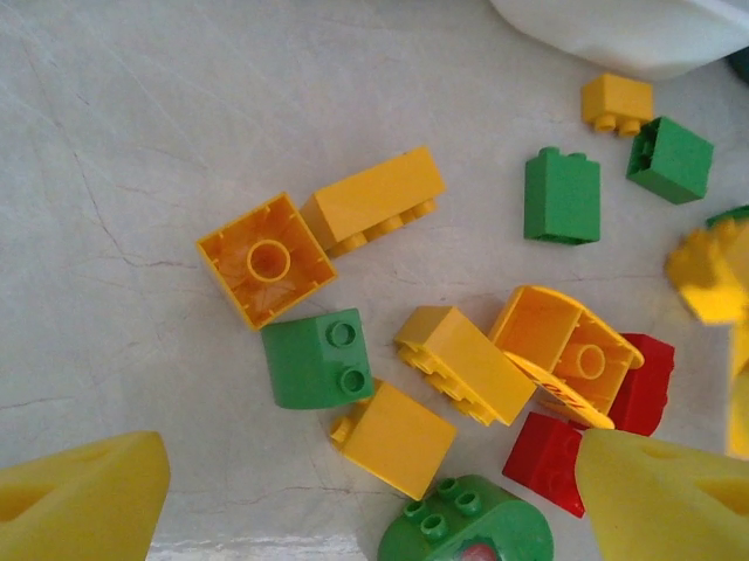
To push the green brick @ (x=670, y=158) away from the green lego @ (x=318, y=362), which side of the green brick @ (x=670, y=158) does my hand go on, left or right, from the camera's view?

left

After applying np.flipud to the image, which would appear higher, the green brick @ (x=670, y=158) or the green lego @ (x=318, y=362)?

the green lego

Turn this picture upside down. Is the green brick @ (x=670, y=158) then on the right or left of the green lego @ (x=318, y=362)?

left

